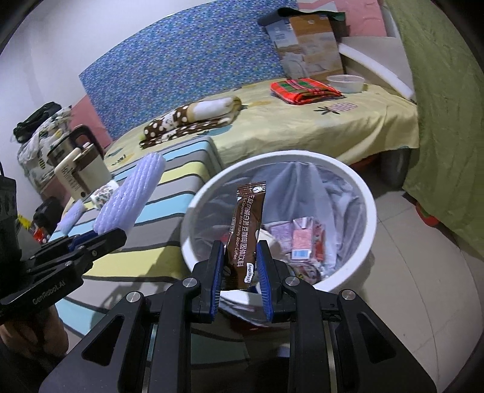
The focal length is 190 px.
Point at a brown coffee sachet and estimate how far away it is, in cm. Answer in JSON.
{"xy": [246, 230], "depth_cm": 13.4}
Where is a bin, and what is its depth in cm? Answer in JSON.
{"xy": [371, 230], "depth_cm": 15.1}
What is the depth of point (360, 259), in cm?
13.5
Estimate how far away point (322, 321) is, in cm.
5.2
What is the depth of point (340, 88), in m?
0.74
